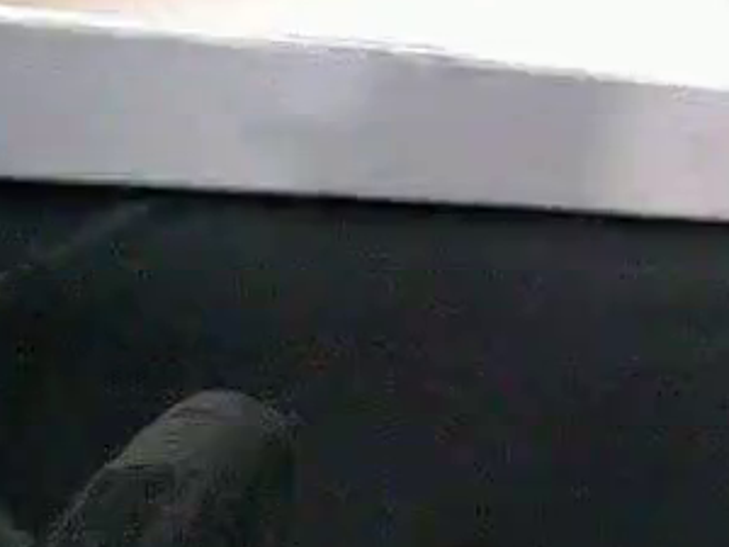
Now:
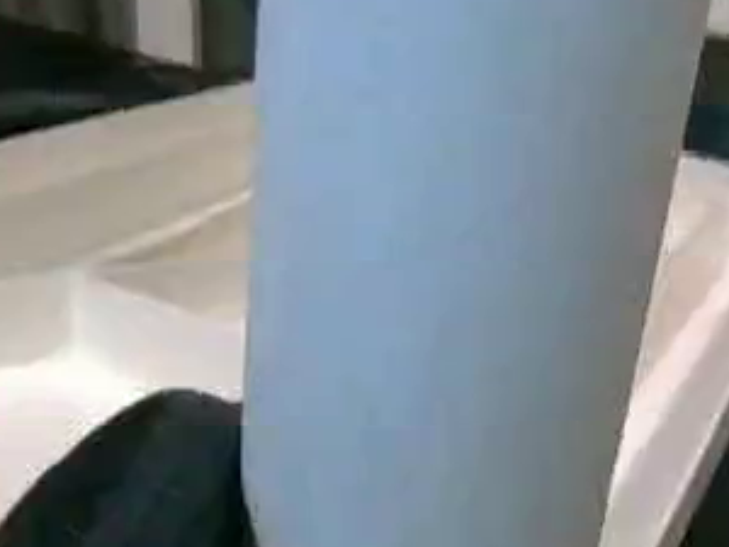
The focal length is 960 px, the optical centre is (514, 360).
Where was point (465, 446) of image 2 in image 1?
moved
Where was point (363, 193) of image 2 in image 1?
moved
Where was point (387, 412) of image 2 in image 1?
moved
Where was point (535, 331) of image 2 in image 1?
moved
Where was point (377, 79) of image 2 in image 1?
moved
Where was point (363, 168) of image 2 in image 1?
moved
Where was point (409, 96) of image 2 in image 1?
moved
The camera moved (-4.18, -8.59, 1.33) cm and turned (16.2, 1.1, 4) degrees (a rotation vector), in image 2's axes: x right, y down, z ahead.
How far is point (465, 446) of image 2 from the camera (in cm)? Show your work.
Match in image 1: it moved, so can't triangulate
Estimated depth ~ 6.0 cm
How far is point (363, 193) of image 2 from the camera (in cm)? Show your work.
Match in image 1: it moved, so can't triangulate
Estimated depth ~ 5.5 cm
